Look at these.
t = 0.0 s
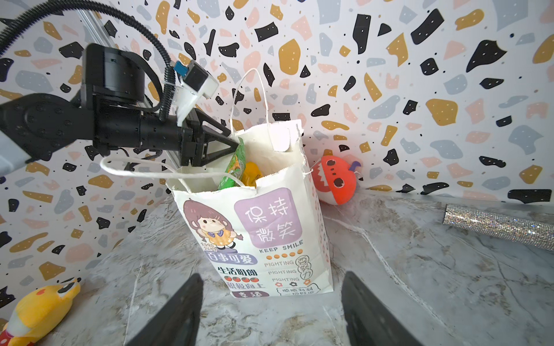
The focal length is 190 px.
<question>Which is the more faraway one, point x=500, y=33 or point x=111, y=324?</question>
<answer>Point x=111, y=324</answer>
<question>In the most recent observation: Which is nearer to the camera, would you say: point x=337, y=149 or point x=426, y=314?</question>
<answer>Point x=426, y=314</answer>
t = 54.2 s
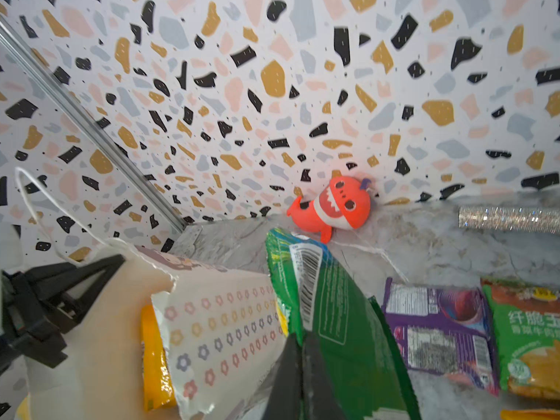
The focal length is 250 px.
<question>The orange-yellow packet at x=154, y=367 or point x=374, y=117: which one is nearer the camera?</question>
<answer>The orange-yellow packet at x=154, y=367</answer>
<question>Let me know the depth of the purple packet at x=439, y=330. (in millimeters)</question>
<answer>329 mm</answer>
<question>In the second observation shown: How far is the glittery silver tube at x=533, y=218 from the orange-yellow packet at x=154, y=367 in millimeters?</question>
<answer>605 mm</answer>
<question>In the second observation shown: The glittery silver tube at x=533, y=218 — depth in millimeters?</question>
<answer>369 mm</answer>
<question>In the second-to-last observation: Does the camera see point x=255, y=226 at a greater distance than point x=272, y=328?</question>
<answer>No</answer>
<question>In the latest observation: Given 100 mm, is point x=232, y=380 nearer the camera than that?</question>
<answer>No</answer>
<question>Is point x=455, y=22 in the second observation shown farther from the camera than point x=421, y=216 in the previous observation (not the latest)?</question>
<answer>No</answer>
